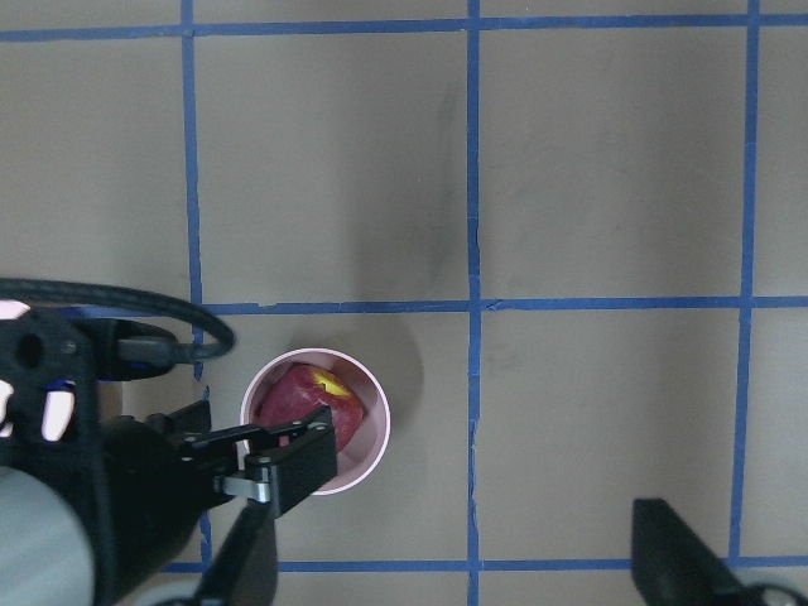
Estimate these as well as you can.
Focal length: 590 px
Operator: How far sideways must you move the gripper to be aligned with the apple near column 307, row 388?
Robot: Something like 9.7 centimetres left.
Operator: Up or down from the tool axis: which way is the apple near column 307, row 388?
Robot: In the gripper's own frame, the vertical direction toward the apple near column 307, row 388 is down.
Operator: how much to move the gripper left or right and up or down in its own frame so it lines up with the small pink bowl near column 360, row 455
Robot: It's 5.6 centimetres left and 11.3 centimetres down in the gripper's frame.
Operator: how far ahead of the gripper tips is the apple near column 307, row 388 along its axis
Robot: Around 32.0 centimetres to go.
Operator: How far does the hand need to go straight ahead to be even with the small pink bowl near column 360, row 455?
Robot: 35.0 centimetres ahead.
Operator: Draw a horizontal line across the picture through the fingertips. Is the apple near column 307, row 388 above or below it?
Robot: In the picture, the apple near column 307, row 388 is above the fingertips.
